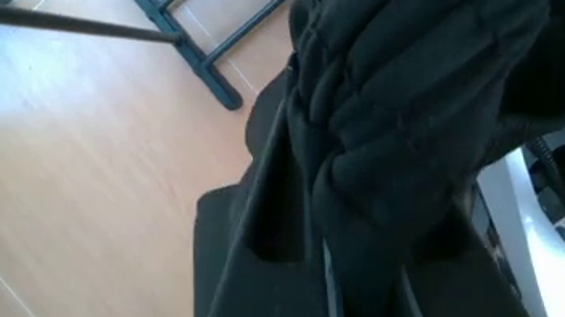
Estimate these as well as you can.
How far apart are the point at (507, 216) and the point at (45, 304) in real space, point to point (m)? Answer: 1.13
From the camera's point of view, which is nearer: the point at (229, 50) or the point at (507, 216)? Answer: point at (507, 216)
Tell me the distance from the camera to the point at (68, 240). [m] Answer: 1.32
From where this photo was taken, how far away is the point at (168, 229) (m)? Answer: 1.28
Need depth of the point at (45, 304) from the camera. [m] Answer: 1.36
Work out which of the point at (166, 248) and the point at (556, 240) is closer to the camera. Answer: point at (556, 240)
